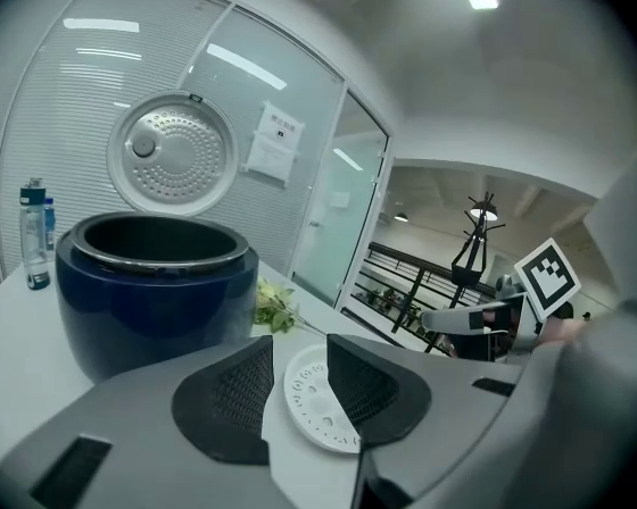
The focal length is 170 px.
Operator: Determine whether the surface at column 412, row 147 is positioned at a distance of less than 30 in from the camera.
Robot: No.
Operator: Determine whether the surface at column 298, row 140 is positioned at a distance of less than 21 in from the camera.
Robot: No.
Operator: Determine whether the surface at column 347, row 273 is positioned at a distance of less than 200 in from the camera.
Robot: Yes.
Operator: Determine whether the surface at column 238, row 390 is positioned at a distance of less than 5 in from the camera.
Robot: Yes.
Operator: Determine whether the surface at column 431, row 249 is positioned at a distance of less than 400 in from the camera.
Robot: Yes.
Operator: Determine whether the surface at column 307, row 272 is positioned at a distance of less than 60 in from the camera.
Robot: No.
